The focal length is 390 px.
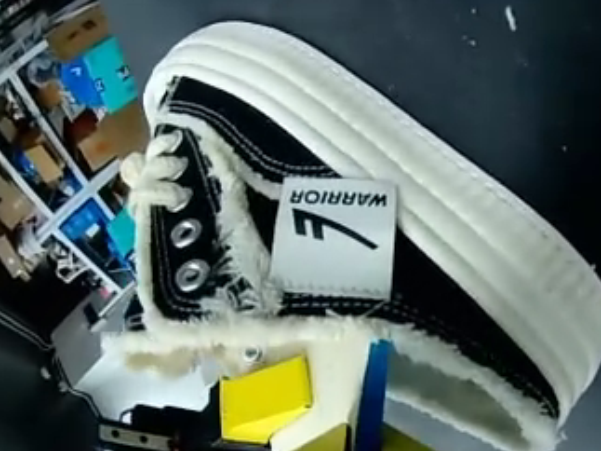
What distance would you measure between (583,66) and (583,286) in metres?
0.061

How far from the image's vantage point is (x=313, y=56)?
14.0cm

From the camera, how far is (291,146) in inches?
5.15

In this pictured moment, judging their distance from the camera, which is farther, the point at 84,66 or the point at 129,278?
the point at 129,278

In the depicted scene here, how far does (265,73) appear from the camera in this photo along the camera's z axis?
14.0 cm

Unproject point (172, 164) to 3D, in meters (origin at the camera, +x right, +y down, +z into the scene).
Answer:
(-0.051, -0.024, 0.148)

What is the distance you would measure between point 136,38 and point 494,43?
36.4 centimetres

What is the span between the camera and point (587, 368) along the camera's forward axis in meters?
0.086

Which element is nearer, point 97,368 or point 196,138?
point 196,138

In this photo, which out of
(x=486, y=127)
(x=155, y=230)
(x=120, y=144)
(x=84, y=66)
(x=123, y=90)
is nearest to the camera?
(x=486, y=127)

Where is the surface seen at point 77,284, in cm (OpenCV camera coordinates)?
(-243.9, 55.0, 371.5)

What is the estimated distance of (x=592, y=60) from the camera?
64mm

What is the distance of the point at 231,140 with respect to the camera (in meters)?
0.142

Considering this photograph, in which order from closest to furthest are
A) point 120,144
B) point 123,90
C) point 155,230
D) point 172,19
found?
point 155,230 < point 172,19 < point 123,90 < point 120,144

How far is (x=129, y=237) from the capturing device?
1.815 feet

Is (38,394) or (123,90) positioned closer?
(123,90)

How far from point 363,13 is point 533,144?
0.222 feet

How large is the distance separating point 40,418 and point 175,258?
4439 millimetres

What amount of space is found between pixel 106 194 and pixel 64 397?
2309 millimetres

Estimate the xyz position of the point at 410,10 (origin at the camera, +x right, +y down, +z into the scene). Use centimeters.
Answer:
(2.9, -6.4, 9.9)

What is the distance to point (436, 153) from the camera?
0.393 ft

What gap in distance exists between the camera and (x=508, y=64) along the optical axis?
8.5 cm

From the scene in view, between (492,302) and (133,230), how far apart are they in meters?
0.555
